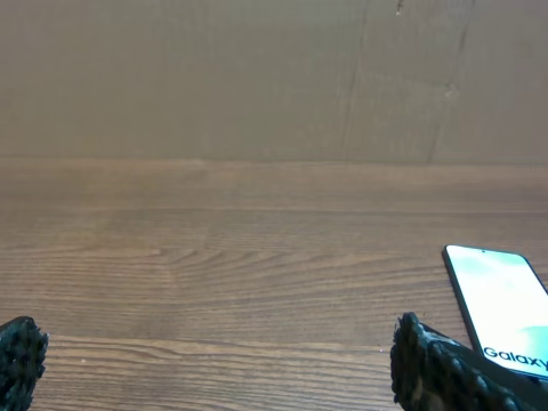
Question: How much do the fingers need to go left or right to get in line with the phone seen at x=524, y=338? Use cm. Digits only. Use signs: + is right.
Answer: 23.8

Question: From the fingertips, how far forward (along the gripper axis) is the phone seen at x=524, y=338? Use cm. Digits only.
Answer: 14.4

